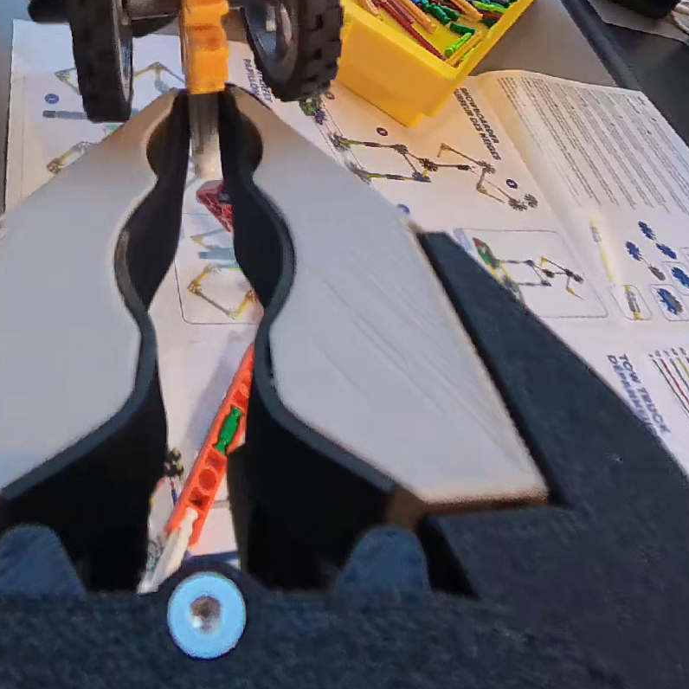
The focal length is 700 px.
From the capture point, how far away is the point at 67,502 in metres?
0.07

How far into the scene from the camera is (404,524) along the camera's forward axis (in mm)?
71

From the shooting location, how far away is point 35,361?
7.4 cm

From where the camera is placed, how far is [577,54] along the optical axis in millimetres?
522

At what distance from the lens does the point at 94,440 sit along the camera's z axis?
69 mm

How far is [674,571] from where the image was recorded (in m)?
0.07

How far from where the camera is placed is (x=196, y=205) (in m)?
0.30

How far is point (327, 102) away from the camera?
0.38 metres

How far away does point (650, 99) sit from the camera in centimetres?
52.2
